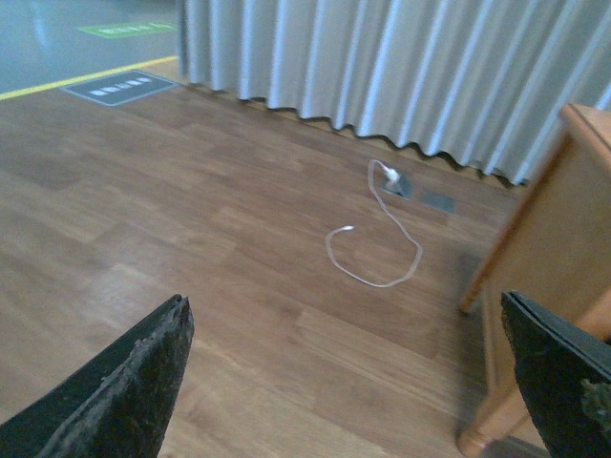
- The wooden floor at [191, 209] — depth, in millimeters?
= 1120
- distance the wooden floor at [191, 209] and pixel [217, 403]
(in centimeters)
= 61.5
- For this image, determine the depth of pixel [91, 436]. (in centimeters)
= 6.3
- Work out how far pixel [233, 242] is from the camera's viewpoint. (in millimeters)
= 1030
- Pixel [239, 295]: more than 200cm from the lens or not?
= no
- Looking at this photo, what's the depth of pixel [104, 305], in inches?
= 31.2
